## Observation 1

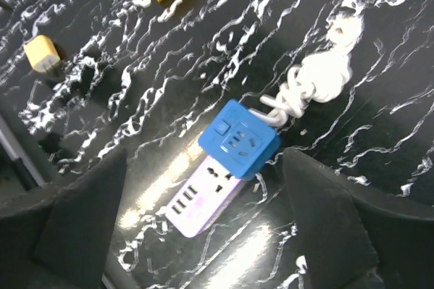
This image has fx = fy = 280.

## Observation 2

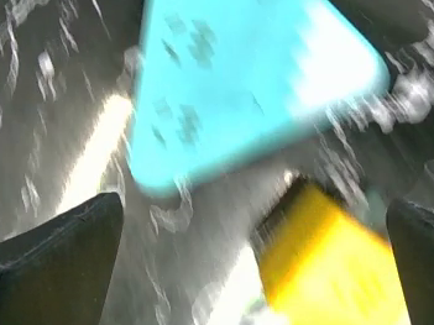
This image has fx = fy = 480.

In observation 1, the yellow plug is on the left.
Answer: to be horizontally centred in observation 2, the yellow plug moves left.
